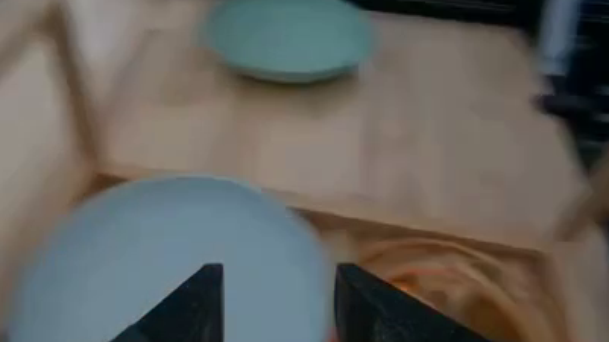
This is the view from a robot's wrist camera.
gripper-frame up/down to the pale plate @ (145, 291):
0.118 m down.
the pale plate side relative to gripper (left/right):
Left.
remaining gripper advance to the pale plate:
0.203 m.
